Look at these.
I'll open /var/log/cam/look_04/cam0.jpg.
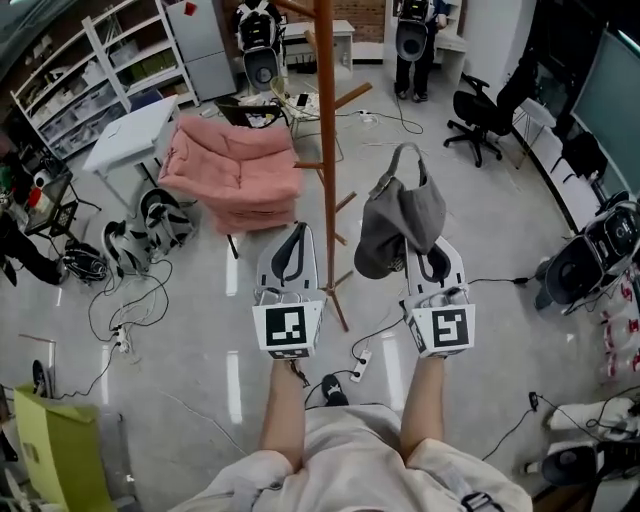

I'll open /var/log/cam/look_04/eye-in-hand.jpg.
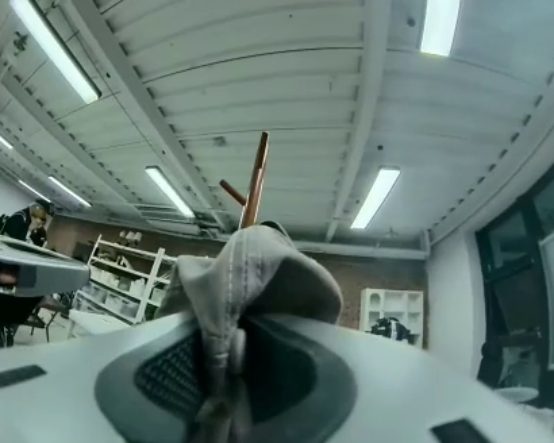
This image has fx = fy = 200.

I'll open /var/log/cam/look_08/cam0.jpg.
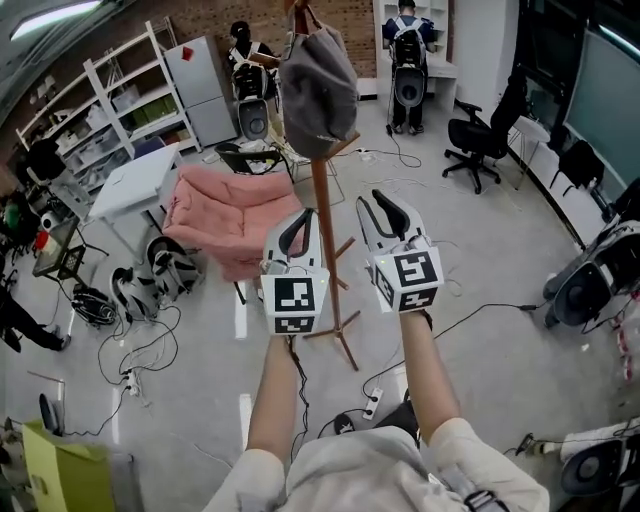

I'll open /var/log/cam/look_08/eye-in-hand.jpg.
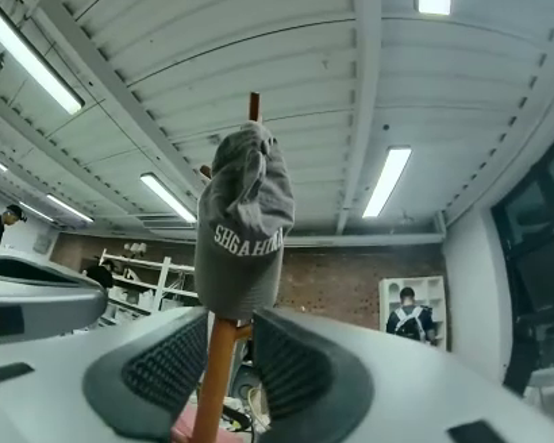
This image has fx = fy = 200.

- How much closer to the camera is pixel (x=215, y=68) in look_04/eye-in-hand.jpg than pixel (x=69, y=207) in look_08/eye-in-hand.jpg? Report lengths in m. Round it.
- 1.4 m
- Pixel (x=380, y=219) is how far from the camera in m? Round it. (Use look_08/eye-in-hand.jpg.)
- about 3.0 m
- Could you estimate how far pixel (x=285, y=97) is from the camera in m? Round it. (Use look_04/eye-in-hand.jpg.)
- about 1.4 m
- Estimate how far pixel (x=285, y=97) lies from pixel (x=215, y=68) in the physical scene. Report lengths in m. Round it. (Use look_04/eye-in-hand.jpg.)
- about 0.6 m
